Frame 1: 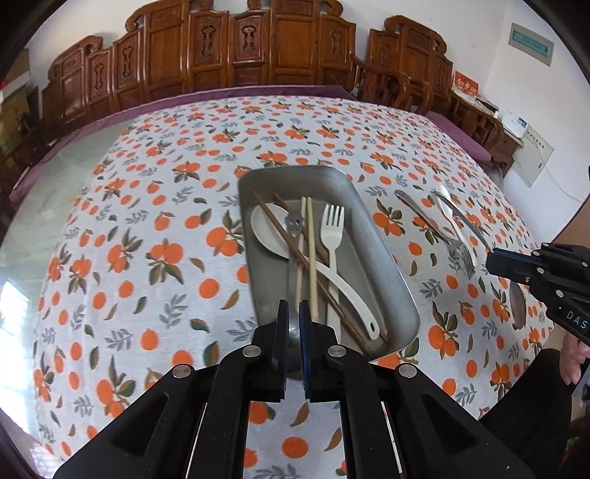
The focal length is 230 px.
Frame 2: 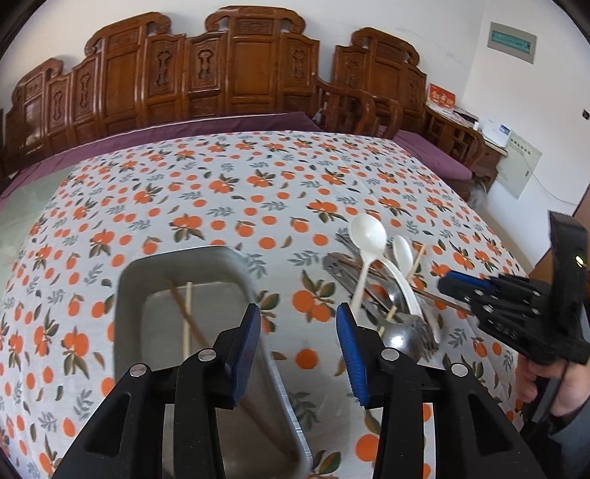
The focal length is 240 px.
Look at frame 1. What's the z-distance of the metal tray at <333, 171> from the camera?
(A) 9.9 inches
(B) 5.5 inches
A
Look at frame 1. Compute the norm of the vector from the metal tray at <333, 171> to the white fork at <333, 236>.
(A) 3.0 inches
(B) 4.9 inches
A
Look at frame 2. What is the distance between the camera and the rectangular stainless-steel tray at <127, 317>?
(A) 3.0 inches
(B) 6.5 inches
B
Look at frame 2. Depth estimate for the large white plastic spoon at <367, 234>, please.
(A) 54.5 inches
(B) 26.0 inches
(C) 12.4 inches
C
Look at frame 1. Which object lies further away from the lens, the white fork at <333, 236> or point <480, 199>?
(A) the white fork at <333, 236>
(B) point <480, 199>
B
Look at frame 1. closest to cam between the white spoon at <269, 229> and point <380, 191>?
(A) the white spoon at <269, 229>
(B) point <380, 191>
A
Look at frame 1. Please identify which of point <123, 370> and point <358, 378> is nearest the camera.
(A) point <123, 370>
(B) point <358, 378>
B
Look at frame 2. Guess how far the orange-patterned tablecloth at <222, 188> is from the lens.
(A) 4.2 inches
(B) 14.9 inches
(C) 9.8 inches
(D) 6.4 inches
B
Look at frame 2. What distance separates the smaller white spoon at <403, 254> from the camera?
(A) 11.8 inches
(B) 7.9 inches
A
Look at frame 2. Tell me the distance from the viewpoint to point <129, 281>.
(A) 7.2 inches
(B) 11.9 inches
A
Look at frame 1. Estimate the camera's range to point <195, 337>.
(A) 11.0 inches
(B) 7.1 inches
B
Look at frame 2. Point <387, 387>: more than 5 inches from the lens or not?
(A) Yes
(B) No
B
